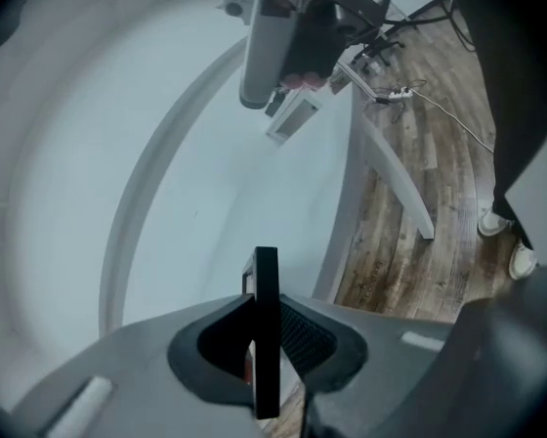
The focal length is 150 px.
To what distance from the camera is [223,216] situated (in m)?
1.01

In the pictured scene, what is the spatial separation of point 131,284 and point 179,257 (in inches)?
17.00

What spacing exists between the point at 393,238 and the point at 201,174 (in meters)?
1.27

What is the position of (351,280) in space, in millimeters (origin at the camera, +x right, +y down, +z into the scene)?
(472, 364, 805)

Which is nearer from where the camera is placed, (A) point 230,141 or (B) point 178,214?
(B) point 178,214

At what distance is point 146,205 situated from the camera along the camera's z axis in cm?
78.7

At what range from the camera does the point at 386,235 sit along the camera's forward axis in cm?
74.6

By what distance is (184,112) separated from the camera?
86.6cm

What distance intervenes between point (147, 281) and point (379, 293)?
1437 mm

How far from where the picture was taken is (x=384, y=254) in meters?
0.71

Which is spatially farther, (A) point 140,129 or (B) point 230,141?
(B) point 230,141

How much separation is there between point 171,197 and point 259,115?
969 millimetres

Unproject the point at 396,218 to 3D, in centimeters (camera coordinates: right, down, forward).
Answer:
(71.3, -0.5, 73.3)

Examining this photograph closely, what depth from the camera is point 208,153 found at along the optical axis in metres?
0.96

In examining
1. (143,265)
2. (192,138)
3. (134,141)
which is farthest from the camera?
(192,138)

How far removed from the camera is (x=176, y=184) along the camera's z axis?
2.866 feet

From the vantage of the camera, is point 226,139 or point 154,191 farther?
point 226,139

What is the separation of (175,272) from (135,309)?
0.47 meters

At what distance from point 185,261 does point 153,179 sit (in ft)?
2.01

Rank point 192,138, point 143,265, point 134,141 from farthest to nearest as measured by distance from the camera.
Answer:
point 192,138 > point 143,265 > point 134,141

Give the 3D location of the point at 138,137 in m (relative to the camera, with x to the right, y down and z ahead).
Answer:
(-0.835, -0.523, 0.641)

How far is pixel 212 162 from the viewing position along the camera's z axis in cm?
97.3

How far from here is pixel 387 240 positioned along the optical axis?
2.401 feet
